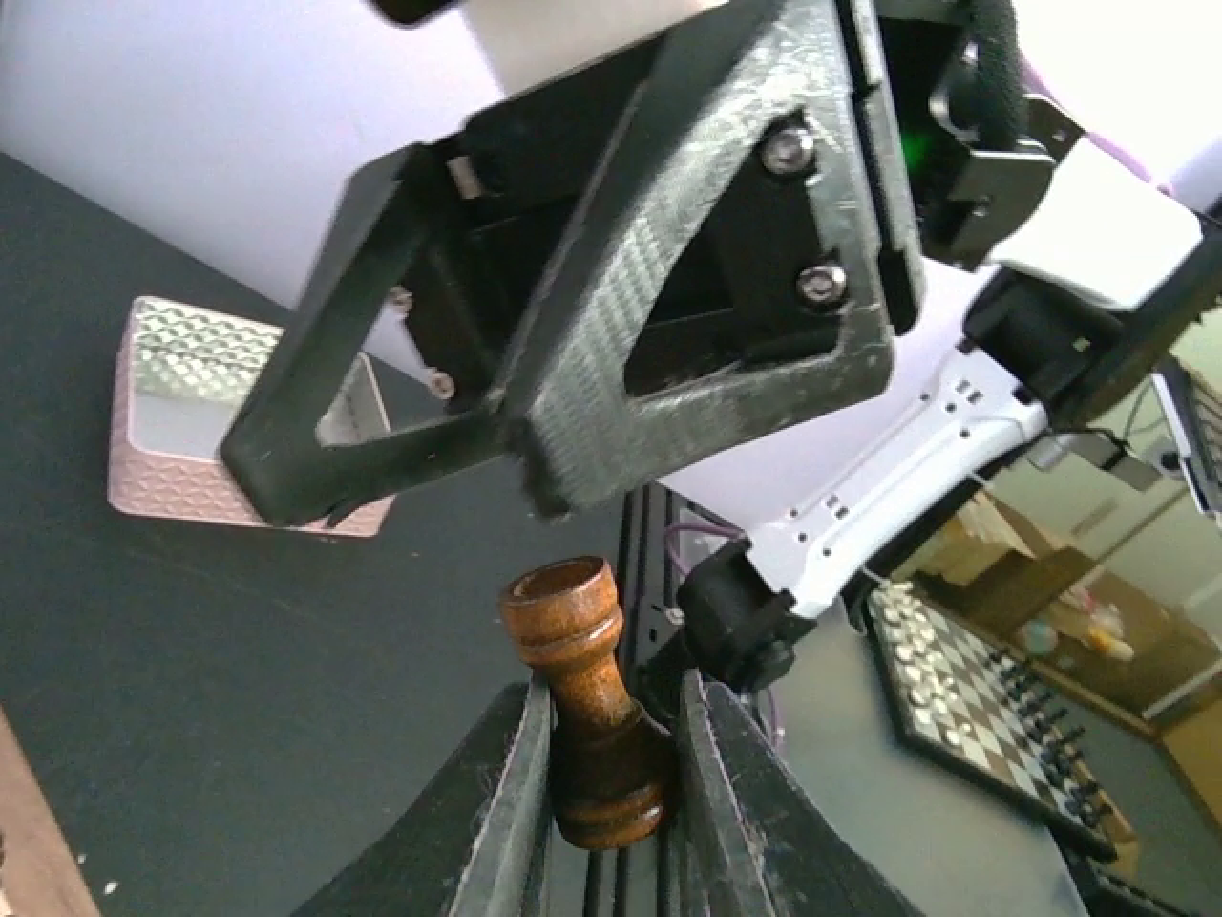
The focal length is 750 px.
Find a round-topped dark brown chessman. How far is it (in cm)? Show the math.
Position in the image: (613, 755)
Opposite edges: (556, 563), (630, 844)
Size in the image = √((630 − 556)² + (844 − 563)²) = 291 px
True size ≈ 3.5 cm
Distance from the camera = focal length × true size / size in the image = 750 × 3.5 / 291 = 9.0 cm
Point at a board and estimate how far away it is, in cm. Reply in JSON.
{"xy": [965, 705], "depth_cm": 81.6}
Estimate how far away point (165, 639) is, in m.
0.405
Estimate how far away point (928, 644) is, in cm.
87.8
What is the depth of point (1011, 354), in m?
0.444
